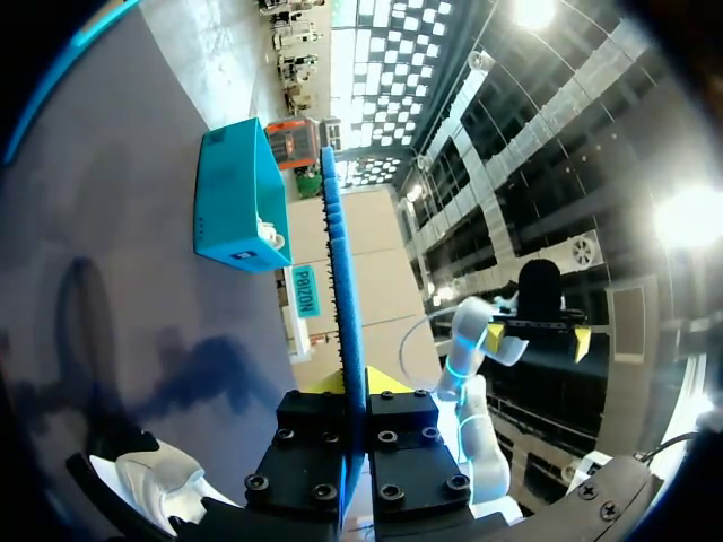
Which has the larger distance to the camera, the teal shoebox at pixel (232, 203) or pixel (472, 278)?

pixel (472, 278)

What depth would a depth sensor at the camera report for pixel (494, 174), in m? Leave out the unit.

4.40

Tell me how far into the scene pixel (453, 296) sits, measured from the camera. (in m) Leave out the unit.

6.85

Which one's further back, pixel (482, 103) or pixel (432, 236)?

pixel (432, 236)

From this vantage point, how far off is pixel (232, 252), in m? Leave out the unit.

0.44

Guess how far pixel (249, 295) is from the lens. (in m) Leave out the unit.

0.66

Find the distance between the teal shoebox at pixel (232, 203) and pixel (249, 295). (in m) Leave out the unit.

0.35

